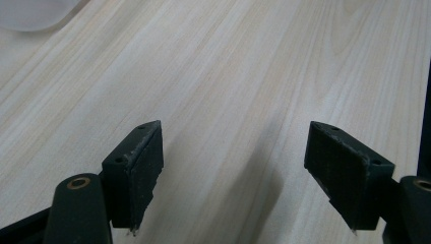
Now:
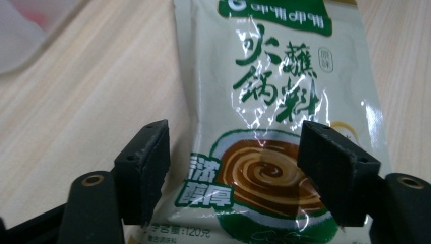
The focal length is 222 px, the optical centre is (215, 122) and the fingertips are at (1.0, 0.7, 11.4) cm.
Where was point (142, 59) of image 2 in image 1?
[166, 27]
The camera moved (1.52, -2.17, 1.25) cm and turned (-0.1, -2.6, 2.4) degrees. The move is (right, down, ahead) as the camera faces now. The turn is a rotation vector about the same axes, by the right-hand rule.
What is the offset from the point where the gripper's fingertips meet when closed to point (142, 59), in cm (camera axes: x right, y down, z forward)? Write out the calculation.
Same point in image 1: (166, 27)
Lens distortion: small
Corrected for the turn = (166, 27) rotated by (0.1, 2.6, -2.4) degrees = (173, 29)
Disparity in x = 173 - 142 = 31 px
Pixels from centre = 173 - 215 = -42 px
Depth = (focal length × move right - pixels from centre × move ahead) / disparity = (222 × 1.52 - (-42) × 1.25) / 31 = (337.44 - (-52.5)) / 31 = 389.94 / 31 = 12.6 cm
Right of the camera = (x - centre x) × depth / focal length = (142 - 215) × 12.6 / 222 = -4.1 cm
Down from the camera = (y - centre y) × depth / focal length = (59 - 122) × 12.6 / 222 = -3.6 cm
From the fingertips = (right, down, depth) - fingertips = (-4.1, -3.6, 12.6) - (1.0, 0.7, 11.4) = (-5.1, -4.3, 1.2) cm
If I closed now, would that point be between the fingertips? no
